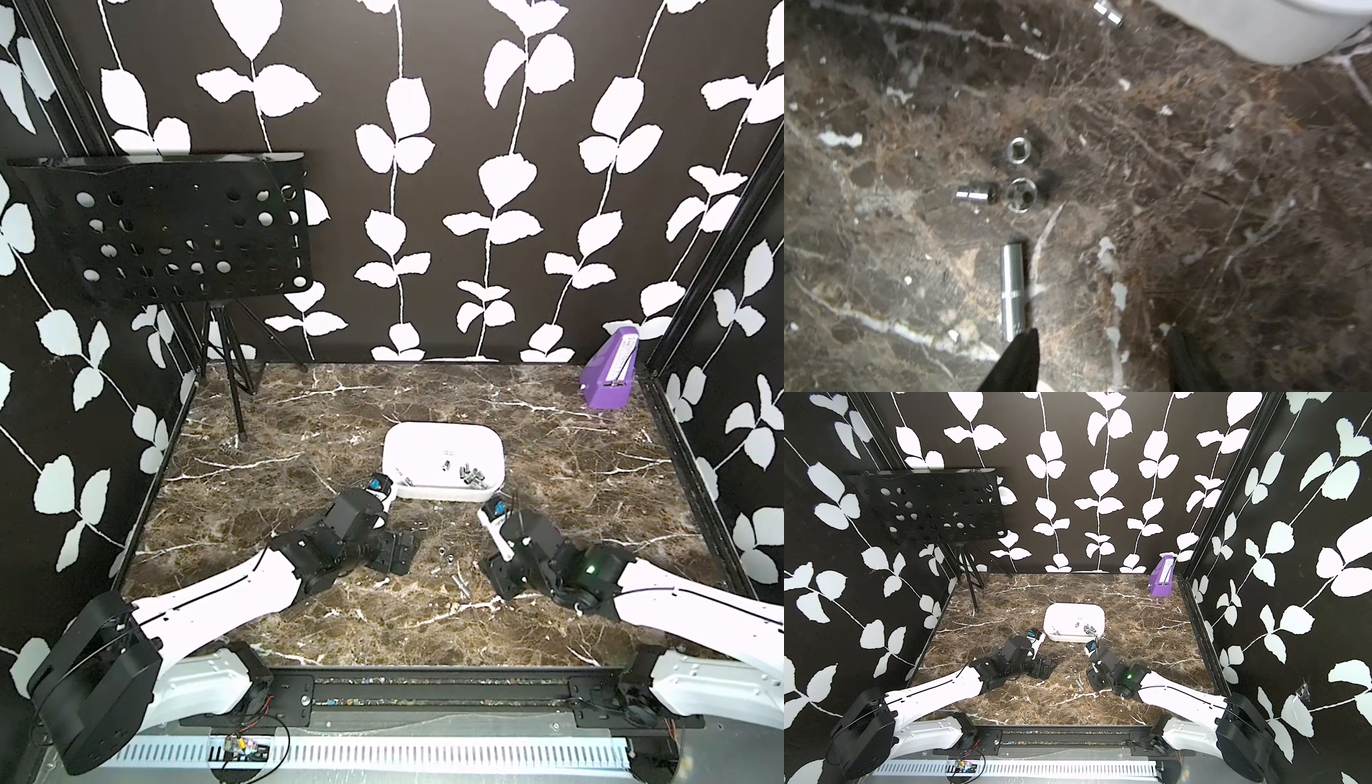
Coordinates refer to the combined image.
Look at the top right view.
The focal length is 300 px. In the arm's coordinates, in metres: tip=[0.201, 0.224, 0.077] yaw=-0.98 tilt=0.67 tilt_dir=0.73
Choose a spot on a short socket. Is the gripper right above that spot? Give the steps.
Short socket: pixel (977, 194)
Going straight down, the gripper lands at: (1115, 299)
Gap right in the image ≈ -0.074 m
Gap up in the image ≈ 0.051 m
Image right, in the arm's axes = (cos(yaw), sin(yaw)) = (cos(-0.98), sin(-0.98)) = (0.557, -0.830)
Image up, in the arm's axes = (-sin(yaw), cos(yaw)) = (0.830, 0.557)
Move = gap right · image right + gap up · image up = -0.074 · (0.557, -0.830) + 0.051 · (0.830, 0.557) = (0.001, 0.090) m
Target = tip + move = (0.201, 0.224) + (0.001, 0.090) = (0.202, 0.314) m
Length of the move = √(0.001² + 0.090²) = 0.090 m
Lined up (within 0.02 m)? 0.090 ≥ 0.02, so no
